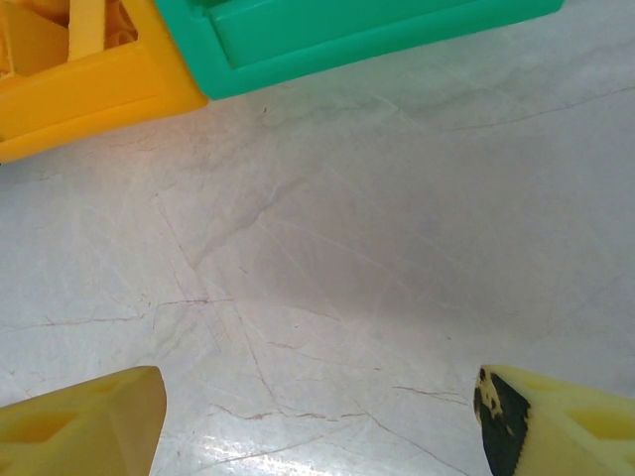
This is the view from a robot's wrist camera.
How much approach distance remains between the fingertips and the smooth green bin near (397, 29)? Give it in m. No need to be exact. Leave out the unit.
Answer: 0.07
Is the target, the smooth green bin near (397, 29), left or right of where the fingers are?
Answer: right
